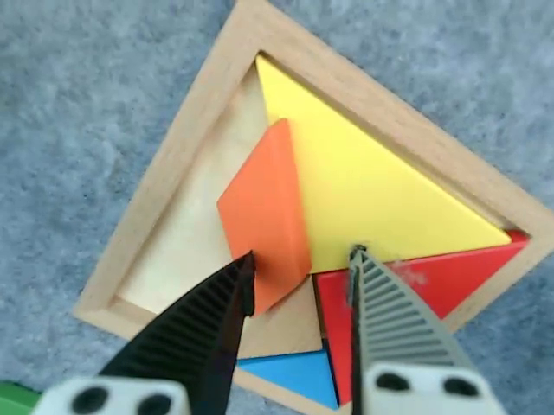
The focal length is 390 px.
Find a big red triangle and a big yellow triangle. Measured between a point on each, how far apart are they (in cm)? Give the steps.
Big red triangle: pixel (433, 276), depth ≈ 12.4 cm
Big yellow triangle: pixel (372, 190), depth ≈ 11.2 cm
Difference in the image plane ≈ 3.5 cm
Depth difference = 12.4 - 11.2 = 1.2 cm
Total distance = √(difference in the image plane² + depth difference²) = √(3.5² + 1.2²) = 3.7 cm
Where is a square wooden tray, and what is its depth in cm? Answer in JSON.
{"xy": [181, 147], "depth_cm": 10.8}
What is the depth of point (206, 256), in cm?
12.9
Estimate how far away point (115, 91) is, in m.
0.104
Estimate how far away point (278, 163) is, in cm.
10.3
